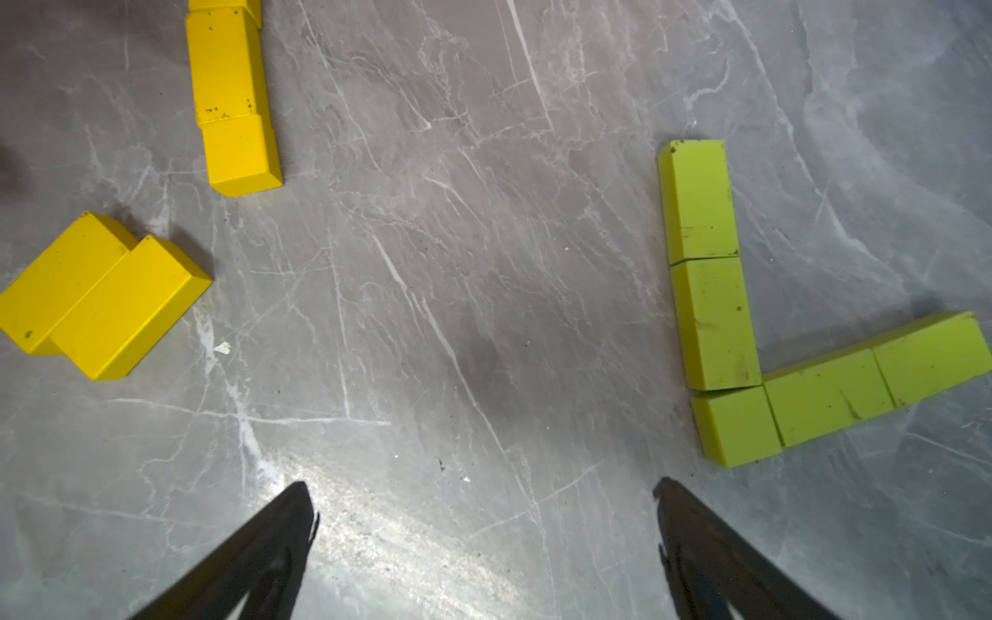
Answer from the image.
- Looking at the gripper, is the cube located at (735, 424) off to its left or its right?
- right
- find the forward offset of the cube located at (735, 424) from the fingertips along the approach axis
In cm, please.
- around 6.3 centimetres
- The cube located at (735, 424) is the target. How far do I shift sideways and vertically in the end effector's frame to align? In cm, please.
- 11.9 centimetres right, 3.5 centimetres down
